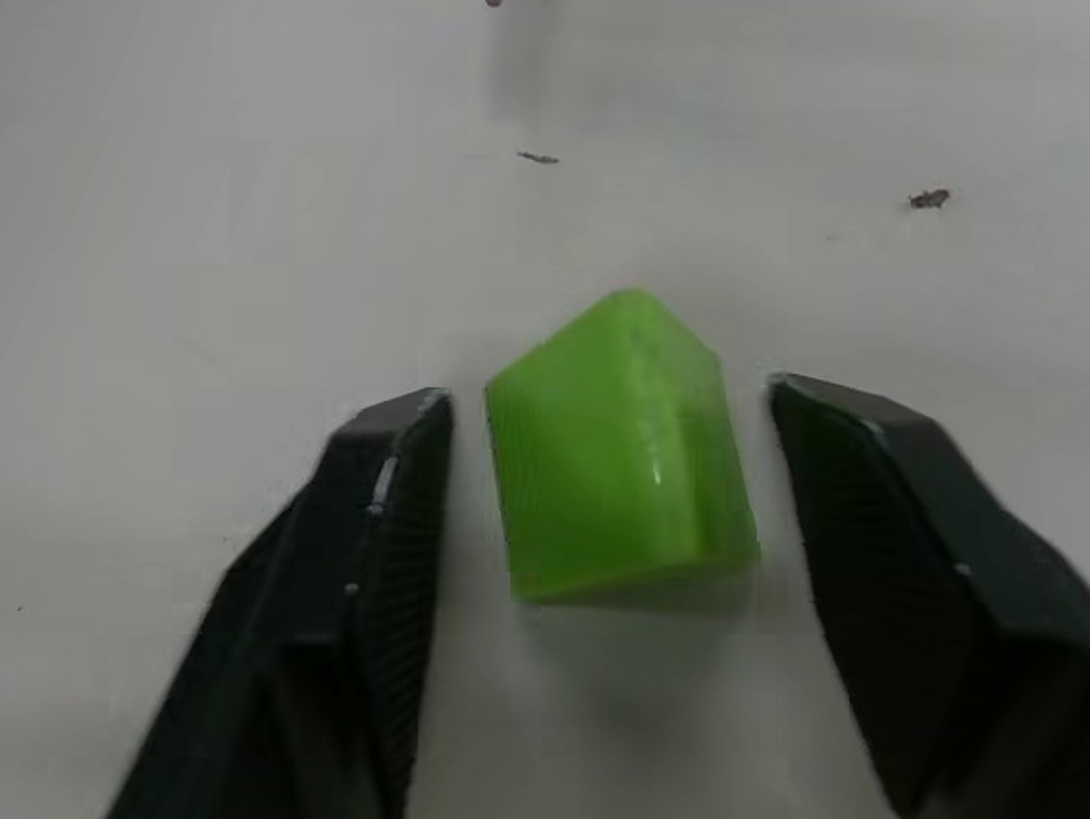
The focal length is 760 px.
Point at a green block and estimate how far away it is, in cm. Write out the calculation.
Location: (615, 453)
Edges: (588, 311), (638, 580)
Size in pixels = sqrt((638 - 588)**2 + (580 - 311)**2) = 274 px
Actual size ~ 3.1 cm
Depth = focal length * actual size / size in pixels = 760 * 3.1 / 274 = 8.6 cm
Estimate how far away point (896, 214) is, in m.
0.112
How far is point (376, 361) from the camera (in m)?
0.103
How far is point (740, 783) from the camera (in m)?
0.081
